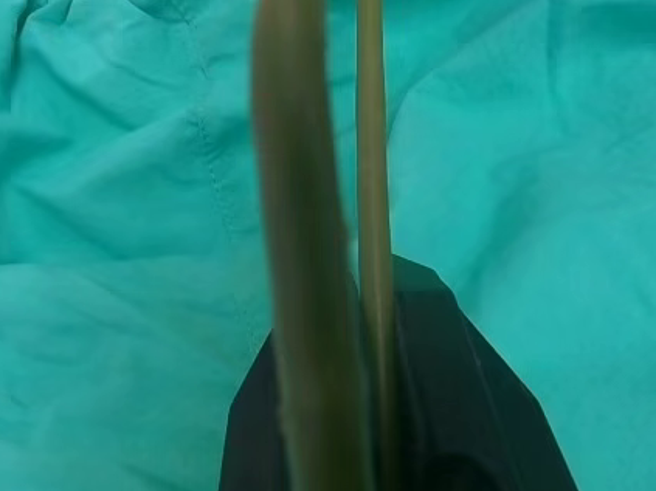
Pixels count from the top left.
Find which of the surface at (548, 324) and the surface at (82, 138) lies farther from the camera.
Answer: Farther: the surface at (82, 138)
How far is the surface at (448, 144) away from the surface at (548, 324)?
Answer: Roughly 4.8 centimetres in a straight line.
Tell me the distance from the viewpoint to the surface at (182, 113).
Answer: Maybe 15.7 centimetres.
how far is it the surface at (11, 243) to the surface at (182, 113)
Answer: Just about 5.5 centimetres.
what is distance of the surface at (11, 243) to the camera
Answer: It's roughly 15.2 centimetres from the lens.
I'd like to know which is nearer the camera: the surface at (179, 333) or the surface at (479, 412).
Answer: The surface at (479, 412) is in front.
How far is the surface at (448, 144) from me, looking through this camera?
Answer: Somewhere near 14.7 centimetres.
